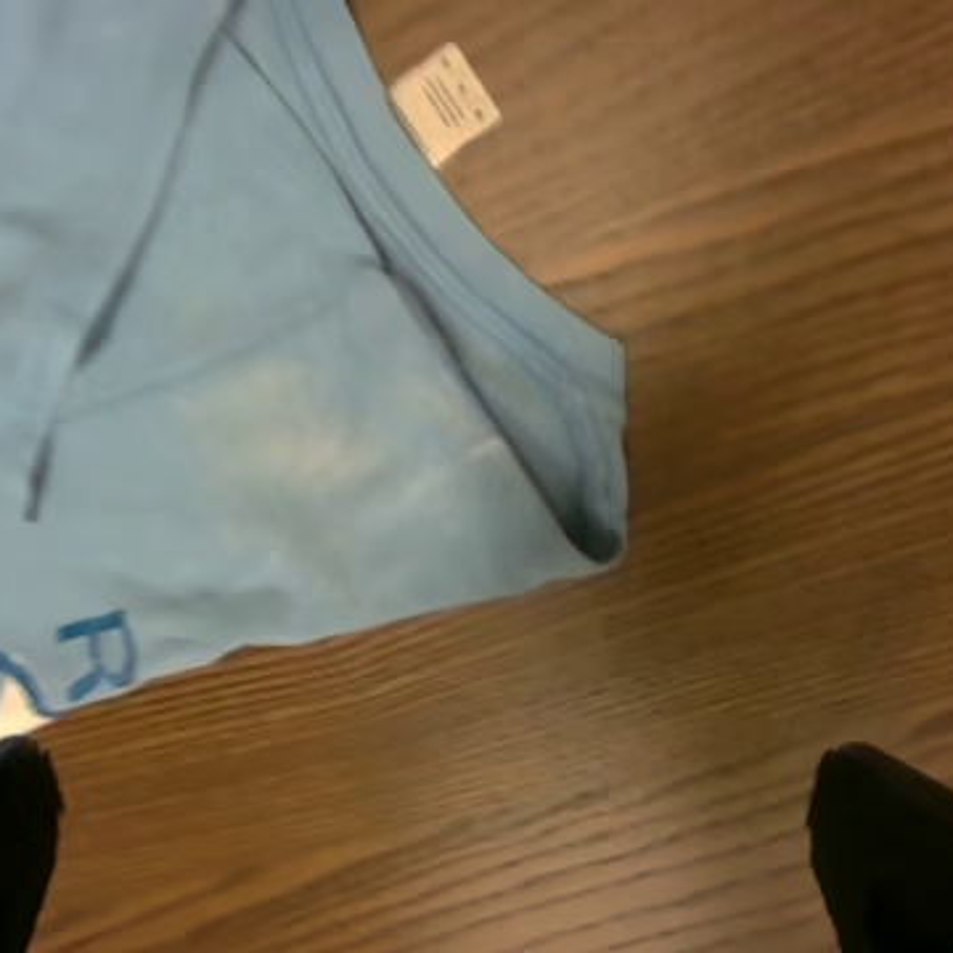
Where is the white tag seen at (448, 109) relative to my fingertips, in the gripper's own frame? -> Right 0.1 in / up 2.5 in / forward 7.6 in
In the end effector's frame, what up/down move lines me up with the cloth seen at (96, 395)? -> Down 0.9 in
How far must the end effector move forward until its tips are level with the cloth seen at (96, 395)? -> Roughly 7.6 in
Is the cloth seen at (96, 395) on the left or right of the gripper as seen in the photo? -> Left
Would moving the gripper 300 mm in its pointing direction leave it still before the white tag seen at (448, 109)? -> No
